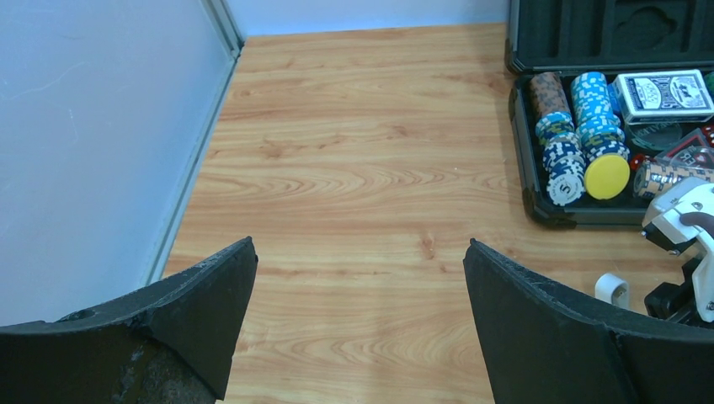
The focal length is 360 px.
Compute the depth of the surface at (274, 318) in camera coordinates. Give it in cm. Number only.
40.1
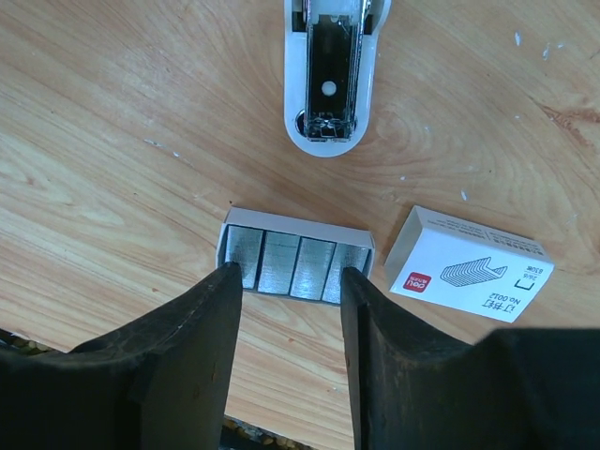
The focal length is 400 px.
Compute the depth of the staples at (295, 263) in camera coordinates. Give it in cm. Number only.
14.7
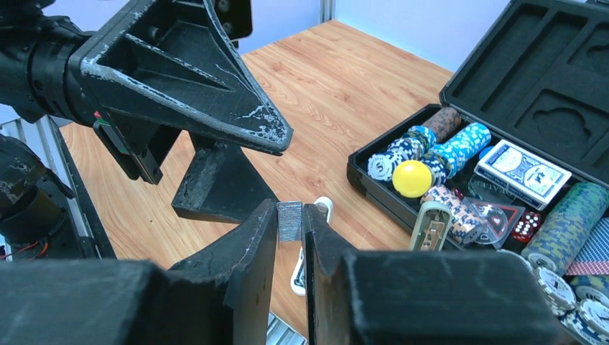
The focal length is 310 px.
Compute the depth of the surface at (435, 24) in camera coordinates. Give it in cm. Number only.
65.0
